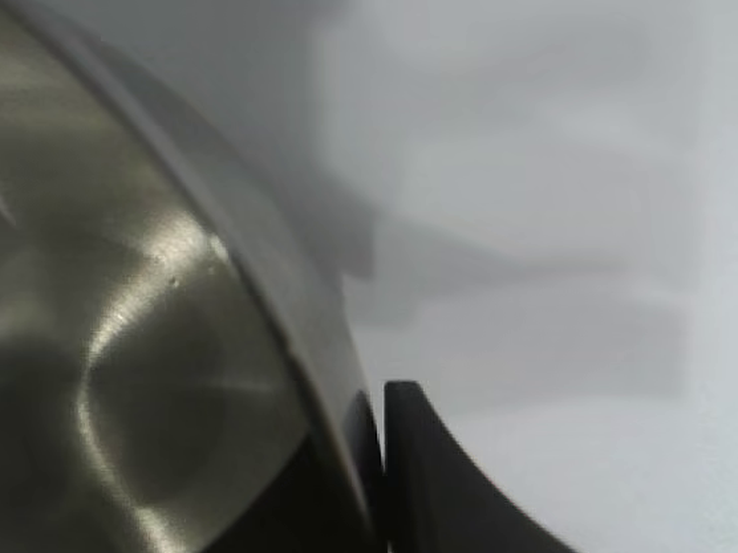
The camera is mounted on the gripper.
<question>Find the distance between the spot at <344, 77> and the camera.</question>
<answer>The spot at <344, 77> sits about 6.5 in away.</answer>
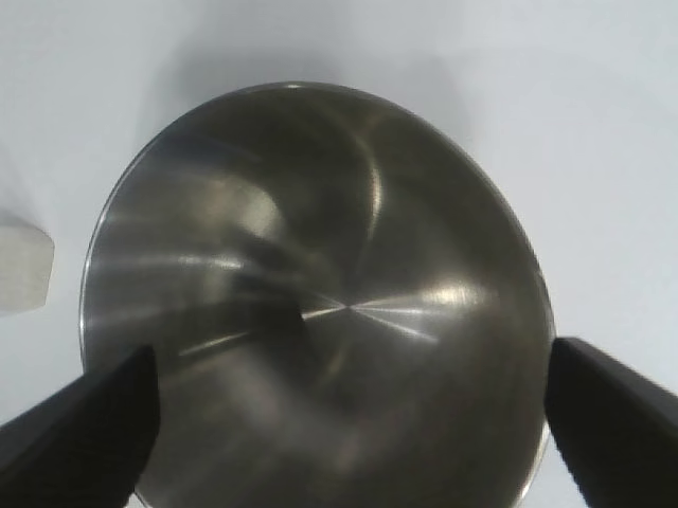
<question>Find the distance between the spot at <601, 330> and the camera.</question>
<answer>The spot at <601, 330> sits about 10.7 in away.</answer>
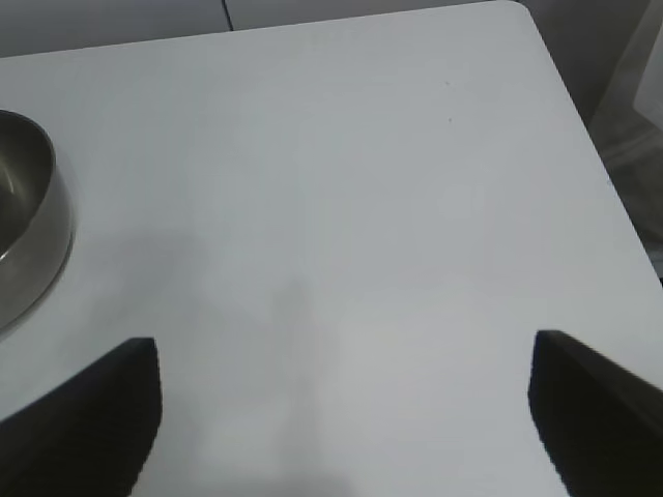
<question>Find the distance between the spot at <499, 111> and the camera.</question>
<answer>The spot at <499, 111> sits about 20.1 in away.</answer>
